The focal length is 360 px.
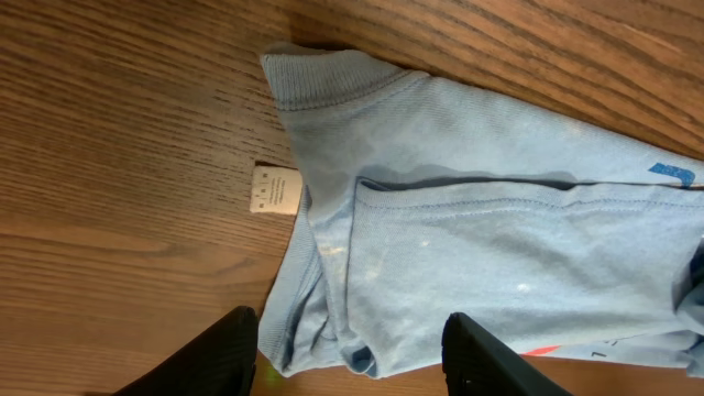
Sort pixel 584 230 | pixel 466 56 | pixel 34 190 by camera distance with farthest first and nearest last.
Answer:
pixel 584 230
pixel 34 190
pixel 466 56

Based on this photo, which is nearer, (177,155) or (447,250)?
(177,155)

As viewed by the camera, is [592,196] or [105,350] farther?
[105,350]

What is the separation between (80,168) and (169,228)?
0.150 feet

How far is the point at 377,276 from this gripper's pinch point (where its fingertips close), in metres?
0.097

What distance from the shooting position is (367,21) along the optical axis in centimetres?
12.4

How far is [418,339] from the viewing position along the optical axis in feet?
0.720

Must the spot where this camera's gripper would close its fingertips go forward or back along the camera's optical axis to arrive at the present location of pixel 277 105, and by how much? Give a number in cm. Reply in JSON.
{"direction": "forward", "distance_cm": 4.3}

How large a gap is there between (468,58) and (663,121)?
99 mm

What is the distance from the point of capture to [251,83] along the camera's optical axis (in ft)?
0.442

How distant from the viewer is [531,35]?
130 mm

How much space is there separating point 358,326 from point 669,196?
0.176 metres

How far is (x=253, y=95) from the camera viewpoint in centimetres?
13.8

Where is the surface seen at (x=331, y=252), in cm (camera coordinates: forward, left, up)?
(18.1, 1.1, -2.7)

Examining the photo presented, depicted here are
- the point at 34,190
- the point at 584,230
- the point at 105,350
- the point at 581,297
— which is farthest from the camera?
the point at 105,350

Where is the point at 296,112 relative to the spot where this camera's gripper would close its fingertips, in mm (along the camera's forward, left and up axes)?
(43, 21, 67)

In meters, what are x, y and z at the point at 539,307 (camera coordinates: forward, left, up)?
(0.212, -0.111, -0.065)

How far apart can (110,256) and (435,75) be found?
0.611 feet

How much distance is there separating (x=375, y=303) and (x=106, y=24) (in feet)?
0.567

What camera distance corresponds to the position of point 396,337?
8.51 inches

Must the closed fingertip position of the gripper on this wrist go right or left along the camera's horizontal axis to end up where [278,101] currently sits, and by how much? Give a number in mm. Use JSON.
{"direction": "left", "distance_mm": 27}

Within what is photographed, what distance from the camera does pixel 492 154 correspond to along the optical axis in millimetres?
156

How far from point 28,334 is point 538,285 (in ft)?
1.043

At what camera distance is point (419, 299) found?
0.202 meters

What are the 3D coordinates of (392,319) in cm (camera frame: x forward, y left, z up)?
(20.9, -2.3, -7.1)

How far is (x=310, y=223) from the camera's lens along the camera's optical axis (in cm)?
17.0

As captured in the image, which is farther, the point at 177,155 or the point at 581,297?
the point at 581,297
